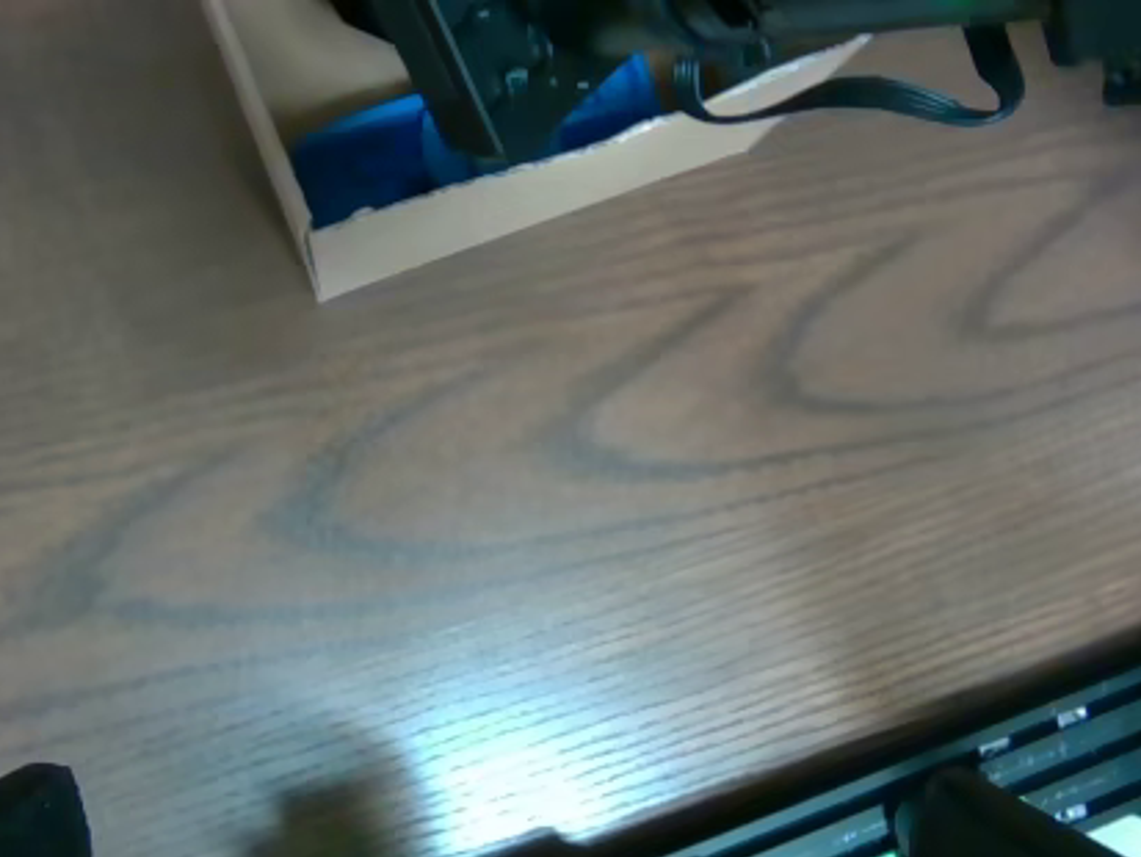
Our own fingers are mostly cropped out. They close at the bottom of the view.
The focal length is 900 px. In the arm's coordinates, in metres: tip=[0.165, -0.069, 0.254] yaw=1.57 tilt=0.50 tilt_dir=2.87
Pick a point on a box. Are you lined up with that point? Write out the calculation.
Box: at (313, 70)
Where the gripper would land: (388, 602)
Error right in the image ≈ -0.032 m
Error up in the image ≈ 0.211 m
Image right, in the arm's axes = (cos(yaw), sin(yaw)) = (cos(1.57), sin(1.57)) = (0.001, 1.000)
Image up, in the arm's axes = (-sin(yaw), cos(yaw)) = (-1.000, 0.001)
Move = error right × image right + error up × image up = -0.032 × (0.001, 1.000) + 0.211 × (-1.000, 0.001) = (-0.211, -0.032) m
Target = tip + move = (0.165, -0.069) + (-0.211, -0.032) = (-0.046, -0.101) m
Distance to move = √((-0.211)² + (-0.032)²) = 0.213 m
Lined up (within 0.02 m)? 0.213 ≥ 0.02, so no
